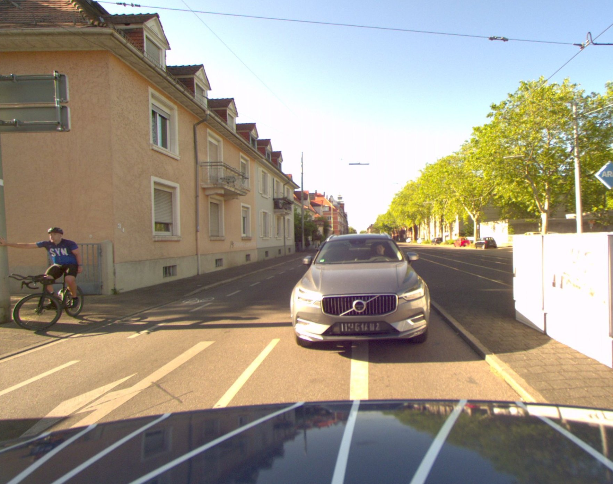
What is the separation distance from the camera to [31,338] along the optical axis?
21.4 ft

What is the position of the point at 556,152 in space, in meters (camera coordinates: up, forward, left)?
(8.86, 27.71, -24.89)

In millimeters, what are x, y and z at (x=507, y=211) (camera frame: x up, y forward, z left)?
(6578, 61734, -43533)

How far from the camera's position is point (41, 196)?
10.6 m

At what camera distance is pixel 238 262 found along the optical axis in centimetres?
1956

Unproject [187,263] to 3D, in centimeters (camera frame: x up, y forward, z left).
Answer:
(-89, 1418, 477)

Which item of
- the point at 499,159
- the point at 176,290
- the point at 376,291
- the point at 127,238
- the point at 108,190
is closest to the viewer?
the point at 376,291

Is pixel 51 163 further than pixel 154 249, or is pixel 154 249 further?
pixel 154 249

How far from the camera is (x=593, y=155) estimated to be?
22.2 meters

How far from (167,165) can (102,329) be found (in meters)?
7.43

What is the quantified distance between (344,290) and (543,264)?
277 centimetres

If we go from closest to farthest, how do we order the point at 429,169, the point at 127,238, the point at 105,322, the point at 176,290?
the point at 105,322
the point at 127,238
the point at 176,290
the point at 429,169

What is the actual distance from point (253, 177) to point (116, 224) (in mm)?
12718

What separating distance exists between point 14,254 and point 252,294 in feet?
17.7

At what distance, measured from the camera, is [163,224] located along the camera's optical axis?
13.1 metres

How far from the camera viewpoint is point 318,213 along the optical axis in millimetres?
77287

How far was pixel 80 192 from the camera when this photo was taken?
34.3 feet

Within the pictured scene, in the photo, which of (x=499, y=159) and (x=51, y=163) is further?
(x=499, y=159)

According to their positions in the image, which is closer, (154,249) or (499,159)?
(154,249)

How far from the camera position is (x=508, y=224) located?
3869 centimetres

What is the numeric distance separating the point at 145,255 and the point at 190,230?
9.87 feet

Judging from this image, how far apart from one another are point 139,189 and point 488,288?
1153cm

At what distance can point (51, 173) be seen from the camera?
10571 mm
